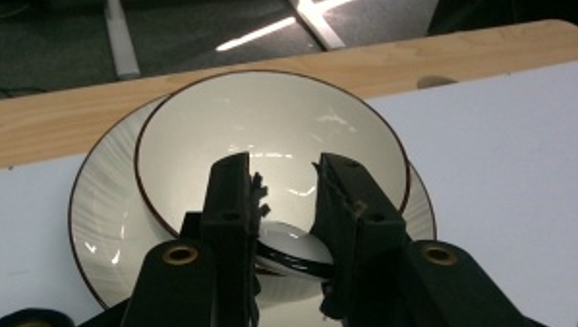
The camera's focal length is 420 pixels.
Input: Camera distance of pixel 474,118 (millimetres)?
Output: roughly 335 mm
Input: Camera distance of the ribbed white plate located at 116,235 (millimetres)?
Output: roughly 201 mm
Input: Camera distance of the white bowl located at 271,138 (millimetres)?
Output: roughly 223 mm
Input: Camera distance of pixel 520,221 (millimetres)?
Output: roughly 269 mm
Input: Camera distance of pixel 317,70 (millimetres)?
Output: roughly 391 mm
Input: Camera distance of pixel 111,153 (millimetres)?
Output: roughly 219 mm
